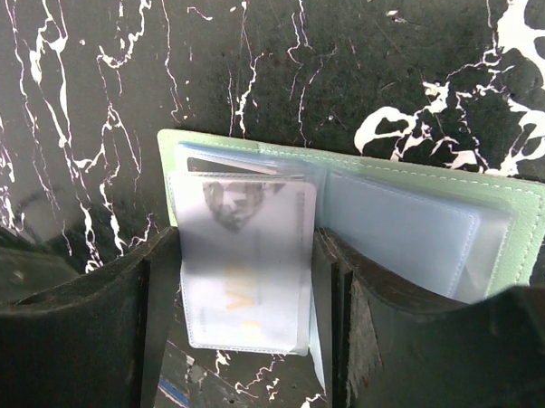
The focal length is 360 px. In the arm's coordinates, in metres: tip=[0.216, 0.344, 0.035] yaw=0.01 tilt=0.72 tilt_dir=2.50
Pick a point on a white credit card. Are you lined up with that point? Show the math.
White credit card: pixel (246, 224)
Where the gripper would land, going straight down: (247, 234)
Error right in the picture ≈ 0.004 m
Error up in the picture ≈ 0.010 m
Picture right, in the arm's axes = (cos(yaw), sin(yaw)) = (cos(0.01), sin(0.01)) = (1.000, 0.010)
Picture up, in the arm's axes = (-sin(yaw), cos(yaw)) = (-0.010, 1.000)
Move = error right × picture right + error up × picture up = 0.004 × (1.000, 0.010) + 0.010 × (-0.010, 1.000) = (0.004, 0.010) m
Target = tip + move = (0.216, 0.344) + (0.004, 0.010) = (0.220, 0.354) m
Length of the move = √(0.004² + 0.010²) = 0.011 m
Lined up (within 0.02 m)? 0.011 < 0.02, so yes
